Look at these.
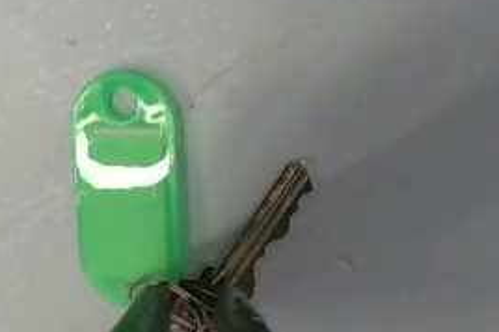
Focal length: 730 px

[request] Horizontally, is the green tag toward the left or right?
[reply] Left
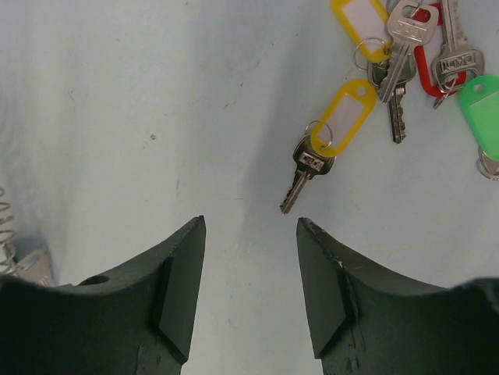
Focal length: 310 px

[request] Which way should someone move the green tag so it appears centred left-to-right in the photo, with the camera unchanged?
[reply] Left
